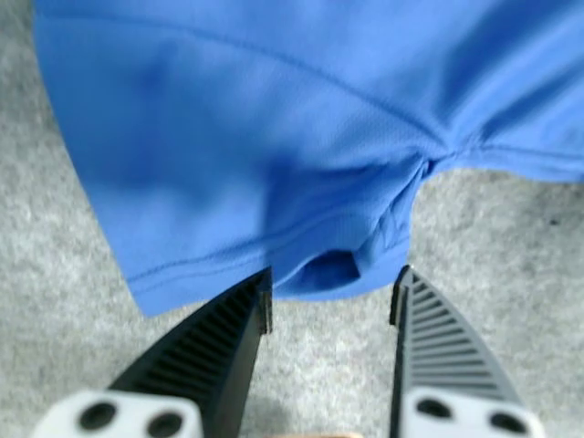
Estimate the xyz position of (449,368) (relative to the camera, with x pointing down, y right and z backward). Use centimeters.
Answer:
(3.1, 3.3, -8.4)

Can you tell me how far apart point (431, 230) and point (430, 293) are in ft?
0.184

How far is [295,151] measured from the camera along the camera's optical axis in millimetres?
147

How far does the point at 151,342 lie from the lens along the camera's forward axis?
18.7 centimetres

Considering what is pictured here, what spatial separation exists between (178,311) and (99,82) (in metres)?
0.096

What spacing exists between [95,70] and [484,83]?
12.7cm

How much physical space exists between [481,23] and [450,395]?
0.111 metres

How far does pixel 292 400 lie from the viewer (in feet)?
0.642

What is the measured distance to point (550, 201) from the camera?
0.507 feet

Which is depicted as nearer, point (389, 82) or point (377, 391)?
point (389, 82)

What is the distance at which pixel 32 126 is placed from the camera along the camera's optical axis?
15.1 centimetres

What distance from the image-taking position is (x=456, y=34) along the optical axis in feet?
0.430

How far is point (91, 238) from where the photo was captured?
0.549 feet

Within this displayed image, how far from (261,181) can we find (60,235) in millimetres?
85

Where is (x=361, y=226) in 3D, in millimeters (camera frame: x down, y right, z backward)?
(4, 27, -144)

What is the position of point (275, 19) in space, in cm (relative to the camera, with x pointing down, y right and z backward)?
(-6.1, -0.3, -12.9)

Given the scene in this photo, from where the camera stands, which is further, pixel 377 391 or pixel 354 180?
pixel 377 391

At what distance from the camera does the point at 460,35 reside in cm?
13.1

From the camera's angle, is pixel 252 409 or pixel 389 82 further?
pixel 252 409

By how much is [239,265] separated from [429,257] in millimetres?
76

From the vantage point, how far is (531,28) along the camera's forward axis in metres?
0.127
